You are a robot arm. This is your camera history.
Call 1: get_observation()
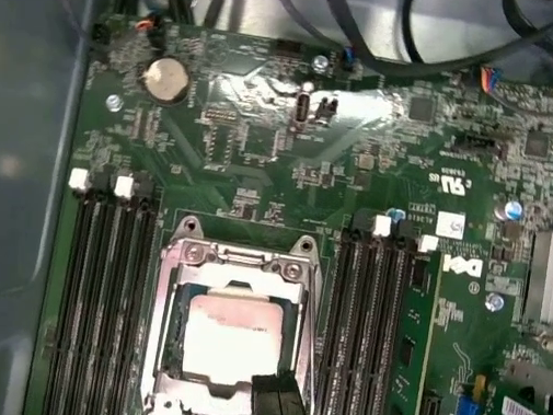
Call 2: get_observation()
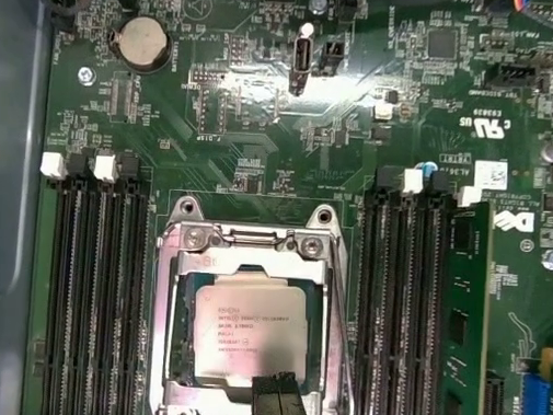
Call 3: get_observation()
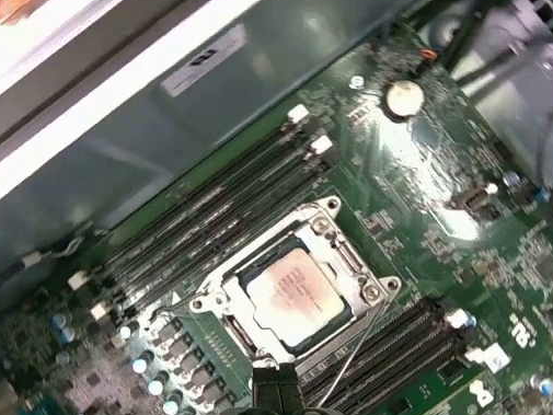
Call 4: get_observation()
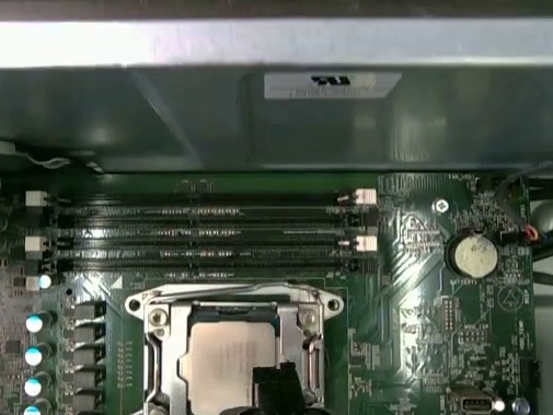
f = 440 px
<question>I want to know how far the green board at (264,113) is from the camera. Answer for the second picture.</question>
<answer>18.0 cm.</answer>
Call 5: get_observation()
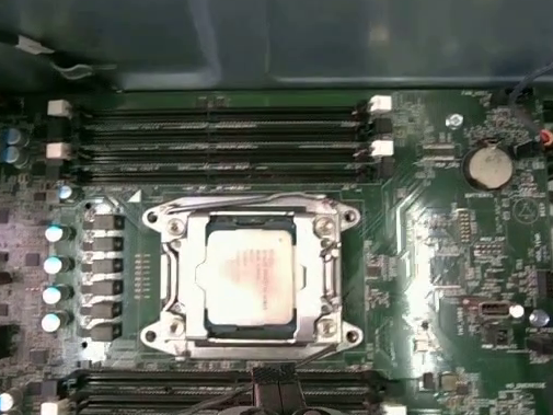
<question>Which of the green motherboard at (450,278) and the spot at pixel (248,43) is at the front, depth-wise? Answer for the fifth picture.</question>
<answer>The spot at pixel (248,43).</answer>
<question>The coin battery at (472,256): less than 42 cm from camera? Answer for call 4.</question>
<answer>Yes.</answer>
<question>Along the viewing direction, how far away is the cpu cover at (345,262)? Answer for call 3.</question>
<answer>23.8 cm.</answer>
